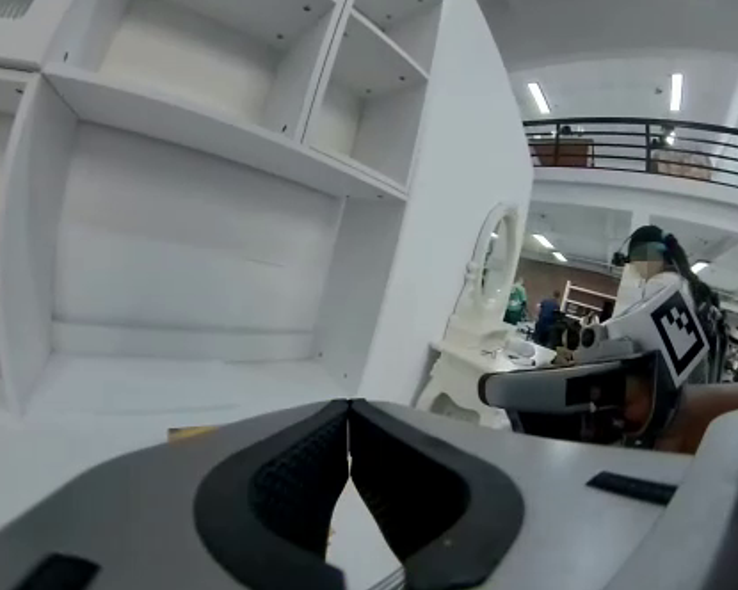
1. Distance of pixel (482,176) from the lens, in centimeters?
About 129.5 cm
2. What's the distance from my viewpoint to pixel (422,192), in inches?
About 38.9 in
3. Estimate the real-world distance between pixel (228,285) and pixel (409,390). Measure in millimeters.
About 1065 mm
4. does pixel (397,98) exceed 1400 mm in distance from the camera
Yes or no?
No
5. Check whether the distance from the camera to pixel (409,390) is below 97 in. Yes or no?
Yes
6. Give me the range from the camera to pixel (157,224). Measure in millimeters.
About 468 mm
